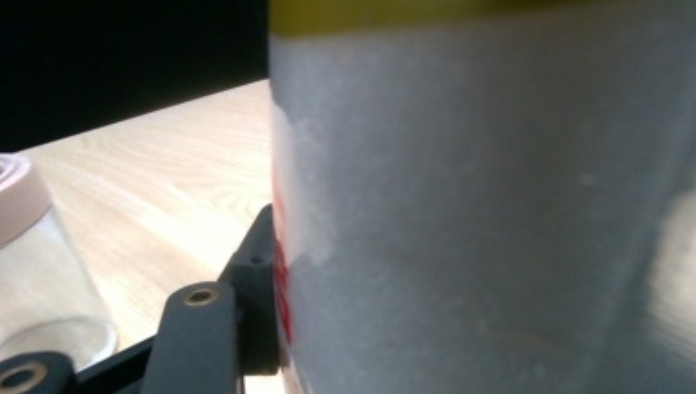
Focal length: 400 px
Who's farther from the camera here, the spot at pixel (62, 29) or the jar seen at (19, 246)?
spot at pixel (62, 29)
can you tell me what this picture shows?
a blurry close-up of a pale grey container with a yellowish top edge, next to a black gripper, with a clear jar with a pink lid on a light wood surface.
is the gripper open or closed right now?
it looks at least partly open, though the big object hides much of it.
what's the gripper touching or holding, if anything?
seems to be a big pale grey container
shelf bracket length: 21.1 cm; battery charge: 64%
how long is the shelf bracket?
21.1 cm
